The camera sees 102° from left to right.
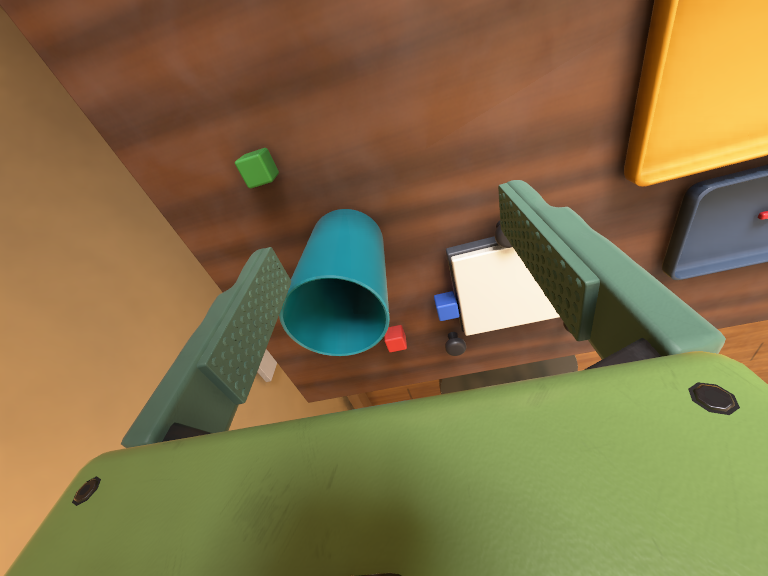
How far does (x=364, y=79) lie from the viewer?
7.86 inches

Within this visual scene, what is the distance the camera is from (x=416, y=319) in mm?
329

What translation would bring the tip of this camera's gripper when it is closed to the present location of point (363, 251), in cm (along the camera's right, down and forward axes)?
(-1.4, -0.1, 5.9)

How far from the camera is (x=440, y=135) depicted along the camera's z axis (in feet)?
0.723

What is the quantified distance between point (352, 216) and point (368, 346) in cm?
10.1

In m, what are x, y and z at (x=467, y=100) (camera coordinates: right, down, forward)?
(0.056, -0.126, 0.207)

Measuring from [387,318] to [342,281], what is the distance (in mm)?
94

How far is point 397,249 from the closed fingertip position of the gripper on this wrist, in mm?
133

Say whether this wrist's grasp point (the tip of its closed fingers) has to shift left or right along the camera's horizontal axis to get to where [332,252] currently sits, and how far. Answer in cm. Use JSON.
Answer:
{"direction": "left", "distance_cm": 3.2}

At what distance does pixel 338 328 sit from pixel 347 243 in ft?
0.215

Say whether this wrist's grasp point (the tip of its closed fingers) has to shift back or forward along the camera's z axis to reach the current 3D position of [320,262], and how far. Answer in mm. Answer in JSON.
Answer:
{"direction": "forward", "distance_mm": 39}

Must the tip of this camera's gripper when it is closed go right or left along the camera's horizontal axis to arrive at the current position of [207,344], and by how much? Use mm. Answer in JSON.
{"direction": "left", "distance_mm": 56}

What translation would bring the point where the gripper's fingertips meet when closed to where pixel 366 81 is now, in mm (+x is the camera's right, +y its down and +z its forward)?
(-12, -111, 56)

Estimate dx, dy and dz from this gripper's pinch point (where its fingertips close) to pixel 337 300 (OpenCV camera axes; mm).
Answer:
(-38, 33, 108)

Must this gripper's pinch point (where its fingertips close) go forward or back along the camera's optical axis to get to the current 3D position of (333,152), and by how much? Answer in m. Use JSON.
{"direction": "forward", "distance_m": 0.082}

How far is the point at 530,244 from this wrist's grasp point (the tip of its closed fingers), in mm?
64

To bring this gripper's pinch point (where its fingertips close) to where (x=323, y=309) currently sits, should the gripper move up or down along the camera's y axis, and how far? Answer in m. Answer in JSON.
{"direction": "down", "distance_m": 0.040}

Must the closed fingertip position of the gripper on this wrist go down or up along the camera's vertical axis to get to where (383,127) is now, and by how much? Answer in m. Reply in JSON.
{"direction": "up", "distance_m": 0.090}

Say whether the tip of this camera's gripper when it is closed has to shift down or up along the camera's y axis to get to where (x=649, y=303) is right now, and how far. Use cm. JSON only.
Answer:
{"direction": "down", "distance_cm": 2.6}

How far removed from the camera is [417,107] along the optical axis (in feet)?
0.687
